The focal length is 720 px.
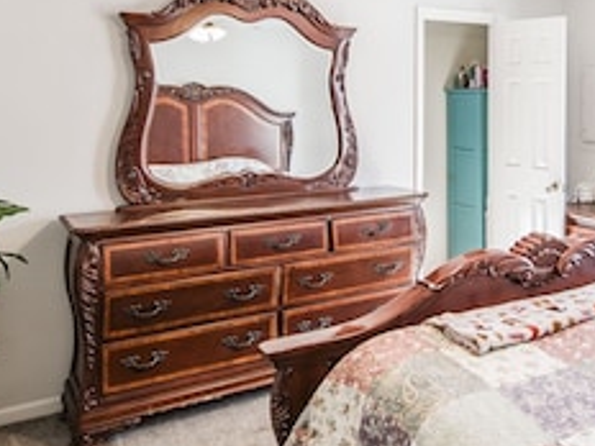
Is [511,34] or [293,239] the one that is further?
[511,34]

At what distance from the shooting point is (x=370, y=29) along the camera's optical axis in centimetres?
431

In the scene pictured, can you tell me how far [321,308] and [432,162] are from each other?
7.35 feet

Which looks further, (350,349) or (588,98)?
(588,98)

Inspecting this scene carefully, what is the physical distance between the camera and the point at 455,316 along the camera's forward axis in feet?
7.57

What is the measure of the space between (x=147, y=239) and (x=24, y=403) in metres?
1.02

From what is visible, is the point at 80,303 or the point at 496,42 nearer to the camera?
the point at 80,303

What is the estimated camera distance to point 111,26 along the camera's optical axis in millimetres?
3805

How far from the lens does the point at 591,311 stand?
2.28 m

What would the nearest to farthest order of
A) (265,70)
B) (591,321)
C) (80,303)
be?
(591,321) < (80,303) < (265,70)

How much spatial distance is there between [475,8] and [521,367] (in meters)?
3.22

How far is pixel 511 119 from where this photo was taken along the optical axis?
179 inches

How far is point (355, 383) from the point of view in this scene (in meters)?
2.12

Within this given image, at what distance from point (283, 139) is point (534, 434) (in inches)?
110

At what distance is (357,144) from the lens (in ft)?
14.4

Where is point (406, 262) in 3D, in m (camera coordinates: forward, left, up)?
(3.99, -0.61, -0.22)

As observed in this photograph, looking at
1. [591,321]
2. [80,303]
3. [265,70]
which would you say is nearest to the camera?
[591,321]

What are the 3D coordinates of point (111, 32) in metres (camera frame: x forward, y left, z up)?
(3.81, 0.87, 0.96)

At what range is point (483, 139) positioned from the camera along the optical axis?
5198mm

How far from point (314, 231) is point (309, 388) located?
148 cm

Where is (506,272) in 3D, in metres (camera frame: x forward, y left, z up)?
(2.50, -0.74, -0.18)

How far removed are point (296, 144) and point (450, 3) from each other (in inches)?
54.8

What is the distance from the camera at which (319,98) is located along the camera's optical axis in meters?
4.23
